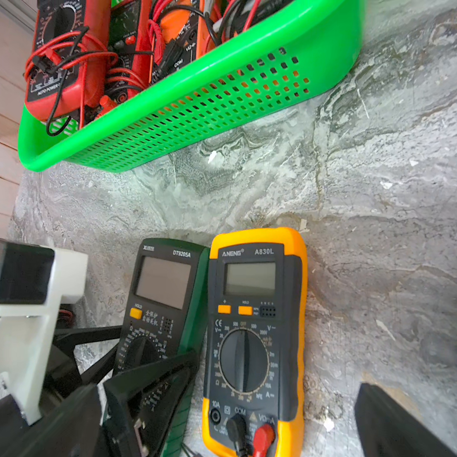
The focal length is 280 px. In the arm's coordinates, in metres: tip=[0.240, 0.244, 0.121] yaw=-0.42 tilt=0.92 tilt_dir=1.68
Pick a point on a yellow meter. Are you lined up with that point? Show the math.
Yellow meter: at (253, 343)
Going straight down, the gripper lands at: (325, 370)
Gap right in the image ≈ -0.036 m
Gap up in the image ≈ 0.016 m
Image right, in the arm's axes = (cos(yaw), sin(yaw)) = (cos(-0.42), sin(-0.42)) = (0.913, -0.408)
Image up, in the arm's axes = (-sin(yaw), cos(yaw)) = (0.408, 0.913)
Move = gap right · image right + gap up · image up = -0.036 · (0.913, -0.408) + 0.016 · (0.408, 0.913) = (-0.026, 0.029) m
Goal = tip + move = (0.240, 0.244) + (-0.026, 0.029) = (0.214, 0.273) m
Length of the move = √((-0.026)² + 0.029²) = 0.039 m
Lined up (within 0.02 m)? 0.039 ≥ 0.02, so no
